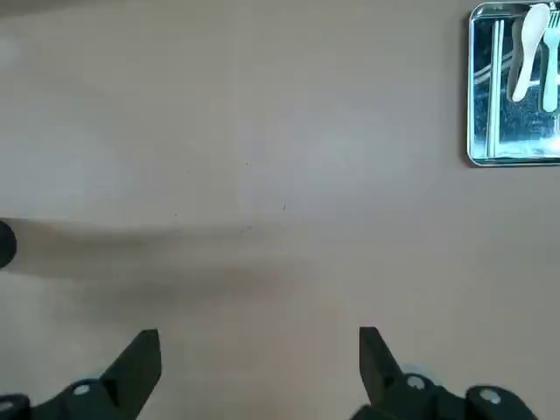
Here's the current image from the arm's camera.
[request] If I drew a straight line from the point at [185, 23] to the point at [227, 91], how long would it be (millimeters)? Digits only.
[reply] 134
[request] If I drew a straight line from the point at [526, 381] to the point at [508, 297], how long would it be (millimeters)? Digits only.
[reply] 157
[request] If I drew a straight line from the point at [77, 387] to the point at [109, 264], how long would it be (millimeters)? Digits only.
[reply] 567
[request] Guess how far the point at [109, 264] is from the lens. I need it in millimeters. Digits only.
[reply] 603
[request] Determine whether the point at [508, 297] is positioned farther from the camera than the point at [77, 387]. Yes or no?
[reply] Yes.
